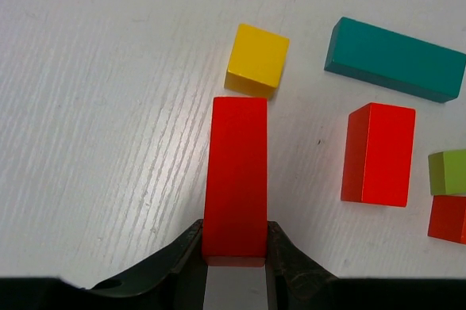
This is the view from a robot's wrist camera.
How much approach distance remains between the fingertips and the yellow cube (centimetres)? Tell me briefly.
I'd say 6.1 cm.
Exercise: find the lateral displacement from the fingertips to the teal bar at <369, 53>. In centimetres, please. Tell me briefly.
Close to 6.9 cm to the right.
The gripper must shift which way to line up with the lime bar at <463, 170>, left or right? Tell me briefly.
I'd say right.
